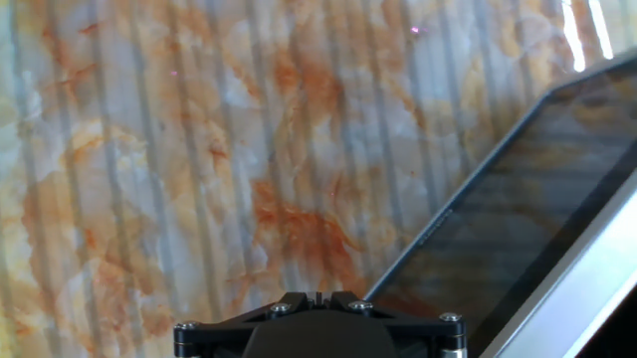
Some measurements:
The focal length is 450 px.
### Looking at this photo, what's the depth of the spot at (261,161)? Measure in meters.
0.464

### Looking at this photo, what's the depth of the spot at (214,57)? Measure in meters.
0.465

### Looking at this photo, what's the depth of the spot at (162,132)? Measure in meters.
0.460

### Looking at this photo, what's the depth of the spot at (36,284)? Measure in meters.
0.449

### Looking at this photo, what's the depth of the spot at (16,182)? Measure in meters.
0.451

### Looking at this photo, what's the depth of the spot at (571,328)? Measure in meters.
0.211

